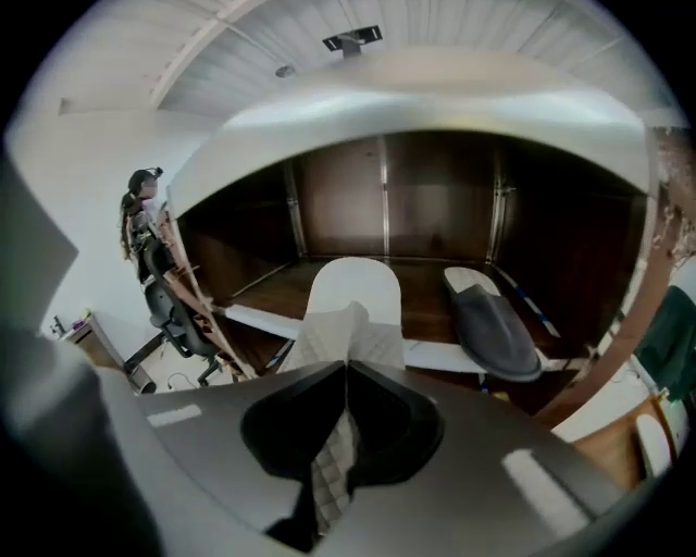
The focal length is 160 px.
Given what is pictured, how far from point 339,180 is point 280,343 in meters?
0.648

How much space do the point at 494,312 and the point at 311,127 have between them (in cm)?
29.0

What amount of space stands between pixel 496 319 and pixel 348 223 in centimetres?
51.1

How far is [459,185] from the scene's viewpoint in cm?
39.4

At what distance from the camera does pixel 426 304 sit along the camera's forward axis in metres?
0.279

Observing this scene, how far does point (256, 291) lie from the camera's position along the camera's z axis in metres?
0.410

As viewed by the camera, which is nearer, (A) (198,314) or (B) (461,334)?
(B) (461,334)

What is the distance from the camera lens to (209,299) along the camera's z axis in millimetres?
339

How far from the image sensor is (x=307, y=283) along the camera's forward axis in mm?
412

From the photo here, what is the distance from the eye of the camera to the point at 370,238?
1.847ft

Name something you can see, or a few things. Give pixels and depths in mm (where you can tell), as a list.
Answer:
- white slipper (351,296)
- shelf board (272,291): 397 mm
- dark grey slipper (495,323): 164 mm

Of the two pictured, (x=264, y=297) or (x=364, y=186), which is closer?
(x=264, y=297)

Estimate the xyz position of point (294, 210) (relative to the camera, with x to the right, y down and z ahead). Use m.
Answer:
(-0.224, -0.279, 0.614)

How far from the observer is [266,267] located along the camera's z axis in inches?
20.65

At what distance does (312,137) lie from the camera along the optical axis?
114 mm

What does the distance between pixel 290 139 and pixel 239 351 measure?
540 millimetres

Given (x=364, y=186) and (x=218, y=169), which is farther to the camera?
(x=364, y=186)

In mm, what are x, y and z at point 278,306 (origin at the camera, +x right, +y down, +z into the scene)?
(-149, 55, 326)
